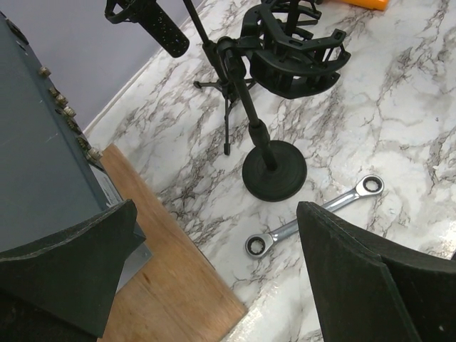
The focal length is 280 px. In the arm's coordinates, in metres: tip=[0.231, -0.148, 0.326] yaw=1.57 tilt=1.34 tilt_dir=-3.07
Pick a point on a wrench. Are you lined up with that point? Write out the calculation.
Wrench: at (258, 244)
Where the gripper would land, going straight down: (289, 273)
Offset right in the picture: about -0.042 m
Offset up in the picture: about 0.045 m
Picture right, in the arm's axes = (cos(yaw), sin(yaw)) = (cos(1.57), sin(1.57)) = (0.001, 1.000)
Picture up, in the arm's axes = (-sin(yaw), cos(yaw)) = (-1.000, 0.001)
Move = offset right * picture right + offset up * picture up = -0.042 * (0.001, 1.000) + 0.045 * (-1.000, 0.001) = (-0.045, -0.042) m
Goal = tip + move = (0.231, -0.148) + (-0.045, -0.042) = (0.186, -0.190) m
Distance to move = sqrt((-0.045)^2 + (-0.042)^2) = 0.062 m
Lined up (within 0.02 m)? 0.062 >= 0.02, so no
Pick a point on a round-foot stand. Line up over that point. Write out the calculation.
Round-foot stand: at (276, 185)
Where the gripper would land, going straight down: (289, 273)
Offset right in the picture: about -0.006 m
Offset up in the picture: about 0.135 m
Picture right, in the arm's axes = (cos(yaw), sin(yaw)) = (cos(1.57), sin(1.57)) = (0.001, 1.000)
Picture up, in the arm's axes = (-sin(yaw), cos(yaw)) = (-1.000, 0.001)
Move = offset right * picture right + offset up * picture up = -0.006 * (0.001, 1.000) + 0.135 * (-1.000, 0.001) = (-0.135, -0.006) m
Goal = tip + move = (0.231, -0.148) + (-0.135, -0.006) = (0.096, -0.154) m
Distance to move = sqrt((-0.135)^2 + (-0.006)^2) = 0.135 m
Lined up to begin with (within 0.02 m)? 0.135 >= 0.02, so no
